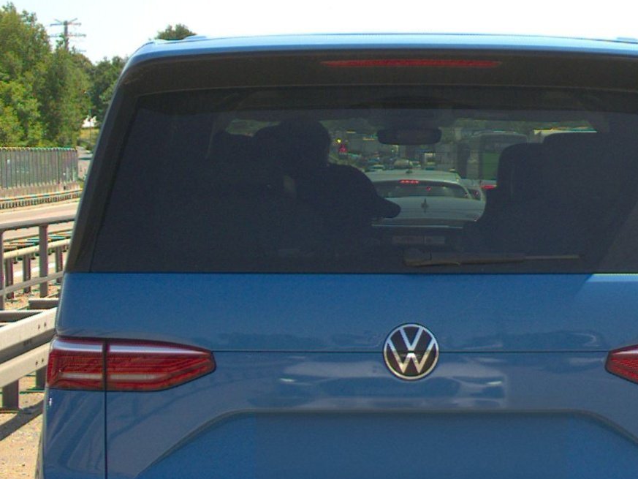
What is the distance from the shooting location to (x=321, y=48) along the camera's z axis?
6413mm

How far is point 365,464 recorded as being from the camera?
19.2 feet

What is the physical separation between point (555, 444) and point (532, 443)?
17cm

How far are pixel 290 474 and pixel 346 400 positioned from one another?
0.22 metres

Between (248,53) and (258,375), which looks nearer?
(258,375)

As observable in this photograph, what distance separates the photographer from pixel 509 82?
5843 millimetres

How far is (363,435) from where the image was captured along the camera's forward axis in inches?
231

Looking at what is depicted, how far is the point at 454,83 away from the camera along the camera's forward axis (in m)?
5.90

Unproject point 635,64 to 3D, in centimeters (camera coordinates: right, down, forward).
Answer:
(75, -41, 590)

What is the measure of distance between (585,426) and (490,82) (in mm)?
832

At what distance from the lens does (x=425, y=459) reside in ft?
19.4

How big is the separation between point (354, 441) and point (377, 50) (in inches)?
38.2

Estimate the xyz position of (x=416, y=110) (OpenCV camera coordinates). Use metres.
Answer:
(0.23, -0.31, 5.94)

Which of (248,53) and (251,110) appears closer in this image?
(251,110)

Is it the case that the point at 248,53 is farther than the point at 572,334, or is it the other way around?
the point at 248,53

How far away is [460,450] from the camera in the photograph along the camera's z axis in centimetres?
588

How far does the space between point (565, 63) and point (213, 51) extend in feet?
3.13

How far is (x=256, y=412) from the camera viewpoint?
5840 millimetres

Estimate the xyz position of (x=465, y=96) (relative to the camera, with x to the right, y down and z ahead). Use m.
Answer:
(0.35, -0.33, 5.91)

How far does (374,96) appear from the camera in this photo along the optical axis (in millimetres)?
5916

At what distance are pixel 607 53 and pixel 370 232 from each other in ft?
2.99
